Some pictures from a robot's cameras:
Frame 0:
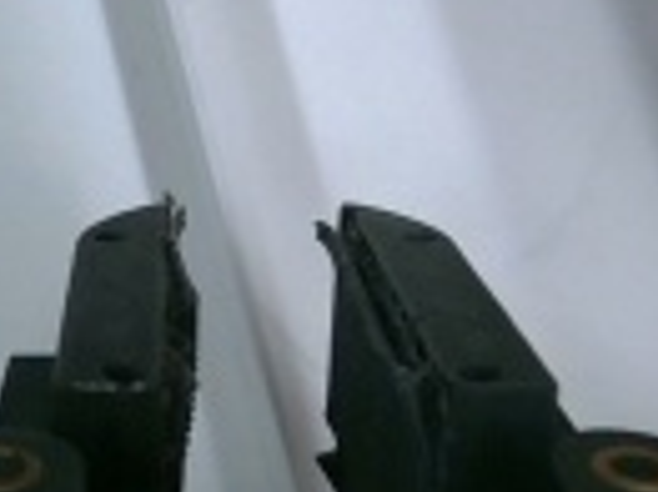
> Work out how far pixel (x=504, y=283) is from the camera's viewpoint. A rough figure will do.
roughly 142 millimetres
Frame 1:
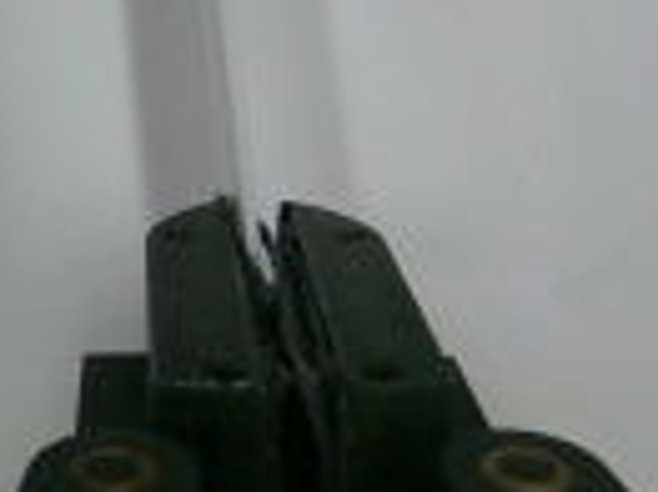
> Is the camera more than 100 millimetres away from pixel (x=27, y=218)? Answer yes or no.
yes
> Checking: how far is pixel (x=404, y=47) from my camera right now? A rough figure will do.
roughly 217 millimetres
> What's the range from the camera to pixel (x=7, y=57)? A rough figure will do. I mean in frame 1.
roughly 204 millimetres
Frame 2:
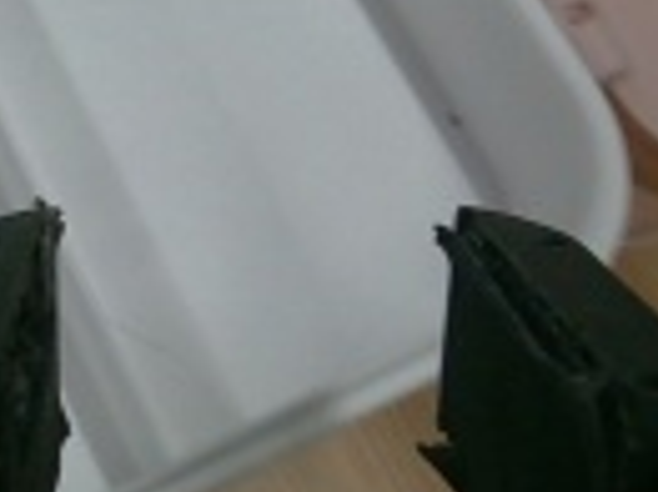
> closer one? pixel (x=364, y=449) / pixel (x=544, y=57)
pixel (x=544, y=57)
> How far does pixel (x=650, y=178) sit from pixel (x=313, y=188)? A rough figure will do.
roughly 53 millimetres
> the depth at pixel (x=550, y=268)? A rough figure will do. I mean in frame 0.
roughly 143 millimetres
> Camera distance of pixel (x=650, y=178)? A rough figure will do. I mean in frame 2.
roughly 182 millimetres
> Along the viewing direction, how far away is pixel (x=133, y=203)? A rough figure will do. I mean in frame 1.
roughly 195 millimetres
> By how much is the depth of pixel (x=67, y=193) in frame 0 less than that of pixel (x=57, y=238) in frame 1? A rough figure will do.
63 millimetres
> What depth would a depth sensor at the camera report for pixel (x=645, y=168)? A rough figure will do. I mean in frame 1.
roughly 213 millimetres
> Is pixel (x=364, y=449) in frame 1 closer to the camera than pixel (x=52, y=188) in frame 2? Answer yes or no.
yes
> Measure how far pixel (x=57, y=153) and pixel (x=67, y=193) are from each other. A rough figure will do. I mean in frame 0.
roughly 6 millimetres
